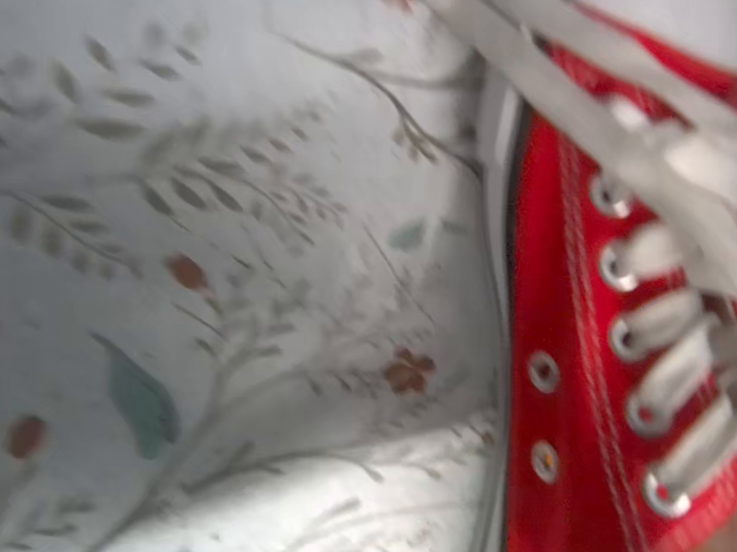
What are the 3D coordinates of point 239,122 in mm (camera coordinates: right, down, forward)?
(-30, -36, 147)

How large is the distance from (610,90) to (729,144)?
31 millimetres

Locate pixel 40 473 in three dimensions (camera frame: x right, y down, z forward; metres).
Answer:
(-0.073, 0.044, 0.139)

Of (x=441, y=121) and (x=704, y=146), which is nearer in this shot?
(x=704, y=146)

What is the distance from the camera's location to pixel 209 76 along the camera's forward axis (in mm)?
146

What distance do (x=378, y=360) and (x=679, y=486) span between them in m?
0.086

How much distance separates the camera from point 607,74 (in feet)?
0.373

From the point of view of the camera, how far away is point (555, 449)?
113 millimetres

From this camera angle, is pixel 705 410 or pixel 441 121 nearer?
pixel 705 410

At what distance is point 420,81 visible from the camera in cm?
15.4

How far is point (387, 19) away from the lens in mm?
153

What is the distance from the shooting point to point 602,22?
0.380 feet

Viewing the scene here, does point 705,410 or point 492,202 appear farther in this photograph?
point 492,202

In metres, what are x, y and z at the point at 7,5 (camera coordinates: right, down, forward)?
(-0.075, -0.055, 0.141)

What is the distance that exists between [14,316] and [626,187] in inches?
5.56

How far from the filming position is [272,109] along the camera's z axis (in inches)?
5.84

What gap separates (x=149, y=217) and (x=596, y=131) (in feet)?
0.357

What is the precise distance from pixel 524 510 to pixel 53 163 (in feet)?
0.442

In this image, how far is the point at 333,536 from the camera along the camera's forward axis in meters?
0.148

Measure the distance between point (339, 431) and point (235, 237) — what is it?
0.183 ft

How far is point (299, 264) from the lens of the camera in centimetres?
14.8
